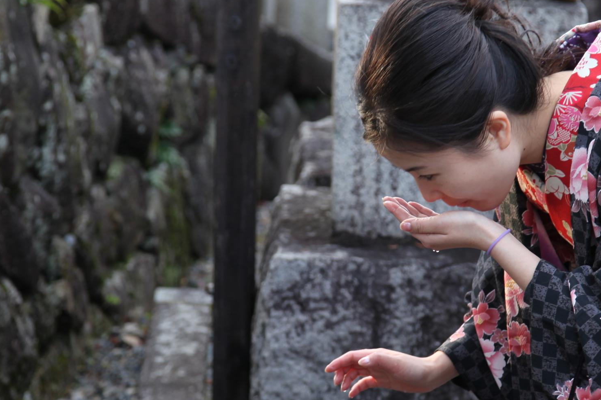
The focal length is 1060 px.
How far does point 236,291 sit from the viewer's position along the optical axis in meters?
3.35

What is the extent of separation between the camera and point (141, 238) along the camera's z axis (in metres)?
5.95

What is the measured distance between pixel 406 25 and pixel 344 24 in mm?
1331

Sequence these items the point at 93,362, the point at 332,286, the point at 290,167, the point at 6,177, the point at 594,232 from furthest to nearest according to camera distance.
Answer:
1. the point at 290,167
2. the point at 93,362
3. the point at 6,177
4. the point at 332,286
5. the point at 594,232

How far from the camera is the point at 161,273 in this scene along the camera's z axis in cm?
617

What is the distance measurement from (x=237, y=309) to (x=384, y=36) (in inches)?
69.4

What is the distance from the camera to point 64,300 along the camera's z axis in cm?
465

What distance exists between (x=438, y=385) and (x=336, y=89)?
123 cm

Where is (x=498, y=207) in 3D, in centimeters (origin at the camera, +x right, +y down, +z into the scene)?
(39, 1, 207)

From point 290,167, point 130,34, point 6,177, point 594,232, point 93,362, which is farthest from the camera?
point 290,167

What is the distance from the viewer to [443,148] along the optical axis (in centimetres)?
173

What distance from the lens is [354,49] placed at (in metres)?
3.05

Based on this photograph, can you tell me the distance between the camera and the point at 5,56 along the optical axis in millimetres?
3938

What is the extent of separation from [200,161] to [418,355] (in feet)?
13.4

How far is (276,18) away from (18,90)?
151 inches

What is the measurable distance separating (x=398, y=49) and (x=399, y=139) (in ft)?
0.48

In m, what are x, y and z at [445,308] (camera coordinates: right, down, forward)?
(0.41, 0.31, 3.00)

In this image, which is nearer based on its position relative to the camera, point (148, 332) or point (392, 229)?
point (392, 229)

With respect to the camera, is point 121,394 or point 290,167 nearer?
point 121,394

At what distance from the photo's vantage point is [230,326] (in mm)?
3362

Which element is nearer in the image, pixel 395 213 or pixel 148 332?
pixel 395 213

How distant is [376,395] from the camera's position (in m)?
3.06

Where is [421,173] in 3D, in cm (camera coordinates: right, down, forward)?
(20, -4, 178)
